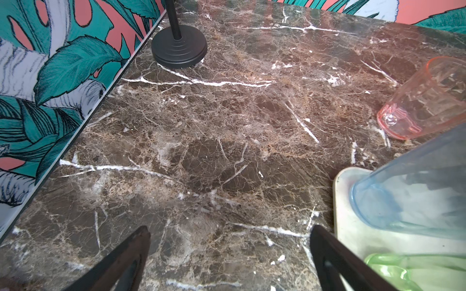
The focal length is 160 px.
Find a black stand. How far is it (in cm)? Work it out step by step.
Pixel: (178, 47)
Endpoints: (161, 30), (207, 45)
Span in the image = √((207 - 161)² + (45 - 30)²) = 48 px
Real span ≈ 10.2 cm
Depth = focal length · real span / span in the image = 160 · 10.2 / 48 = 34.0 cm
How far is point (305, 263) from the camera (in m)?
0.19
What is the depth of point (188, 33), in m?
0.34
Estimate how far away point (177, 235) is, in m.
0.20
